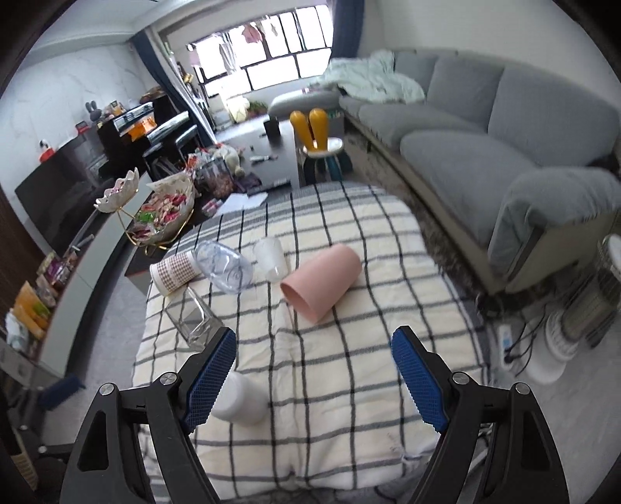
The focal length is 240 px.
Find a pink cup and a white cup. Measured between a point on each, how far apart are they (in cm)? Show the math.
Pink cup: at (320, 282), depth ≈ 30.2 cm
White cup: at (268, 249), depth ≈ 38.9 cm
Difference across the image ≈ 9.6 cm
Depth difference = 38.9 − 30.2 = 8.7 cm
Total distance = √(difference across the image² + depth difference²) = √(9.6² + 8.7²) = 13.0 cm
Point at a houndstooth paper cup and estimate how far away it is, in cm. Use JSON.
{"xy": [173, 271], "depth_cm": 39.6}
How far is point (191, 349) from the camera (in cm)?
33.8
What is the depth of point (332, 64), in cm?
207.6
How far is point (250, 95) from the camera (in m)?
3.527
